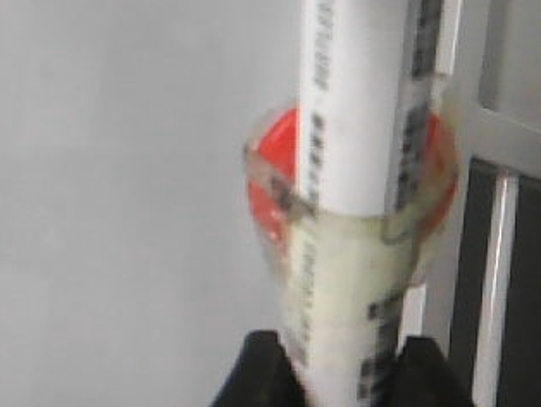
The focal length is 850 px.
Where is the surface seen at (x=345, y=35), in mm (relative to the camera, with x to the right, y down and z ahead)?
(8, -18, 88)

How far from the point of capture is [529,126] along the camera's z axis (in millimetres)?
351

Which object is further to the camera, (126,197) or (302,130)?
(126,197)

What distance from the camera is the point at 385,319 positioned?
0.110 meters

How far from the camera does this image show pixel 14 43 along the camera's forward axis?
0.711 ft

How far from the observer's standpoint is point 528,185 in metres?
0.351

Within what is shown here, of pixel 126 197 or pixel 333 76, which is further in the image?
pixel 126 197

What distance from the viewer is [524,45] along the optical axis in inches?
13.69

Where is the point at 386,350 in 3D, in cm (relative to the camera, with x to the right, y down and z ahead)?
(1.6, 2.0, 11.4)

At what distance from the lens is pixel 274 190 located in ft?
0.364

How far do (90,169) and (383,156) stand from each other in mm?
149

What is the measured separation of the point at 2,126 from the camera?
21.6 cm

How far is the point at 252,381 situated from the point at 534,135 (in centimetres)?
27.2

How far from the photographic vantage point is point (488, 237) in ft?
1.121

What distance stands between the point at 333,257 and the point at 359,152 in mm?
15

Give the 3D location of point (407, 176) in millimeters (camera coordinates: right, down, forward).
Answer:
(16, -3, 99)

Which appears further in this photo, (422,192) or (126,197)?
(126,197)

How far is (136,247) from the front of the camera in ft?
0.795

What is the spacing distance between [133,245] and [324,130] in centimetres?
15.4
